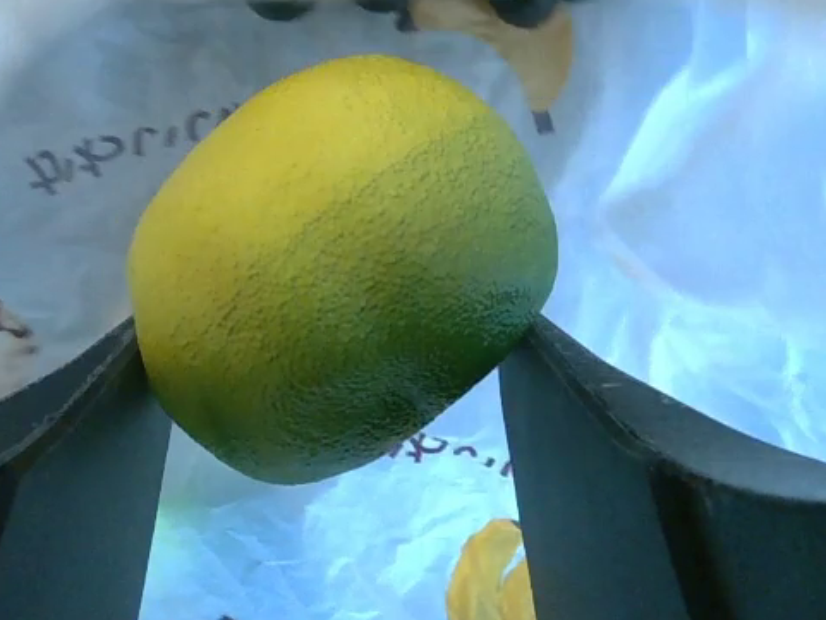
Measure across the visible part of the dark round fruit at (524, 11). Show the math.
True size ≈ 1.6 cm
Opposite edges: (495, 11), (553, 11)
Apparent size = 553 - 495 = 58 px
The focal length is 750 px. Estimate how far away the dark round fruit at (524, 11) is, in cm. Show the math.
Distance = focal length · true size / apparent size = 750 · 1.6 / 58 = 20.7 cm
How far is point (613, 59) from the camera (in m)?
0.203
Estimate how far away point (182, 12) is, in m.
0.181
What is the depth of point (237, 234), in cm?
10.5
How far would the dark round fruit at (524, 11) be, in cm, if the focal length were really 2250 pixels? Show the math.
Distance = focal length · true size / apparent size = 2250 · 1.6 / 58 = 62.1 cm
